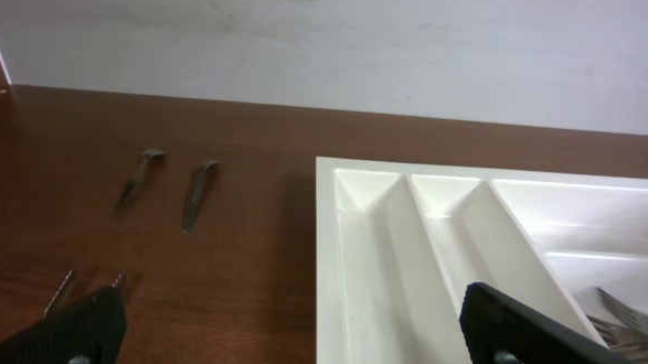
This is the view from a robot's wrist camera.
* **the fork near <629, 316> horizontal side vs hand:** right
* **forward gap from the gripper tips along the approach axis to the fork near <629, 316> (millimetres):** 138
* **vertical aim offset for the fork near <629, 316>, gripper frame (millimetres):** down 153
